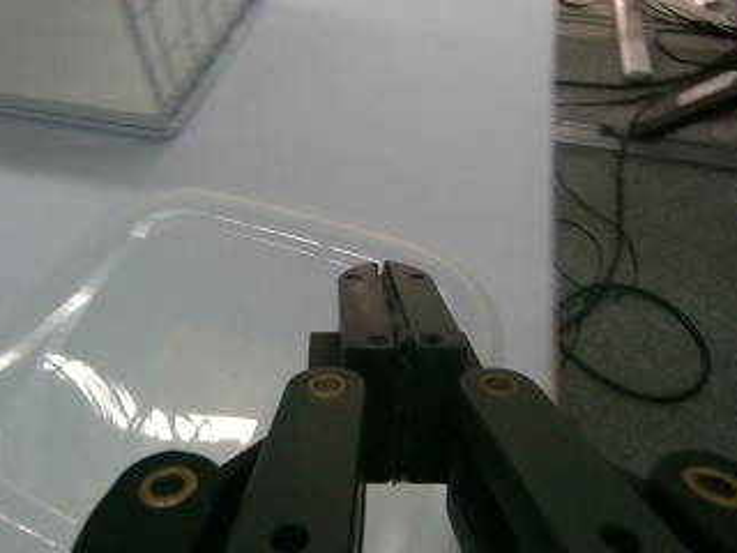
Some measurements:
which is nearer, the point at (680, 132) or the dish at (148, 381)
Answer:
dish at (148, 381)
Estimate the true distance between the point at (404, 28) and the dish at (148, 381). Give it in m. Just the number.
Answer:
0.273
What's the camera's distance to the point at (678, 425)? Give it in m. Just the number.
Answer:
0.853
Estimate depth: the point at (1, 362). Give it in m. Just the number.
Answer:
0.193
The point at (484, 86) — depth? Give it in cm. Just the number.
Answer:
30.1
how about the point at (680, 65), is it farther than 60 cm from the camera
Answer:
yes
